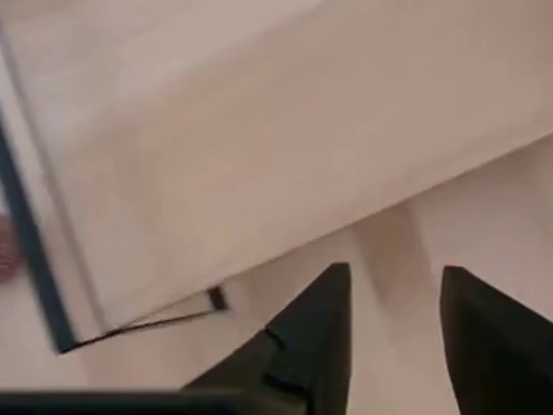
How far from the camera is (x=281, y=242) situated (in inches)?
9.32

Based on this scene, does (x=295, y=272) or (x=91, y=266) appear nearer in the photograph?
(x=91, y=266)

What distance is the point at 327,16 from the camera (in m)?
0.241

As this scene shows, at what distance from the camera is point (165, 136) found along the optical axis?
0.256 meters

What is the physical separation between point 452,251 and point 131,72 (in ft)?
0.783

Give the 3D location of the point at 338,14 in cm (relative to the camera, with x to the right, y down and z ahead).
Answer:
(3.0, -9.2, 23.9)

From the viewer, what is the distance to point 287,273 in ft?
1.250

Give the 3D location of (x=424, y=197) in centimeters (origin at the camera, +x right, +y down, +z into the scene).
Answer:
(10.9, -0.7, 36.0)

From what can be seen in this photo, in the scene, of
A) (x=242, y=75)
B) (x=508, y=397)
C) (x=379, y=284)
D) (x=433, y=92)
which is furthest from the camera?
(x=379, y=284)

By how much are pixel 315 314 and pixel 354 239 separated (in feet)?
0.970

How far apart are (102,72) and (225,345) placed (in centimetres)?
21.5

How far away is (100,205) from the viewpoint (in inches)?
10.26

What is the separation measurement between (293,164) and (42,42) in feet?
0.479

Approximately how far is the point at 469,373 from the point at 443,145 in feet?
0.510

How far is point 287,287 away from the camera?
380 millimetres

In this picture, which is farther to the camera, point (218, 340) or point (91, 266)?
point (218, 340)

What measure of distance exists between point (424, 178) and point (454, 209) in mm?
146

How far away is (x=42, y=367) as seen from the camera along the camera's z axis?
42.4 cm

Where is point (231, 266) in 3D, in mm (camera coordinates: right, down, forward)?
(-20, 27, 241)

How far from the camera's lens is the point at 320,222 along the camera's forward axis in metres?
0.233

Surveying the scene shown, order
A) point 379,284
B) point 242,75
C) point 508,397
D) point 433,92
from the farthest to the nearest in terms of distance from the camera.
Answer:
point 379,284 > point 242,75 > point 433,92 > point 508,397

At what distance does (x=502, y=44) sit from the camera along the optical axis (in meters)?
0.216

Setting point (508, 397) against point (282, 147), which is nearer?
point (508, 397)
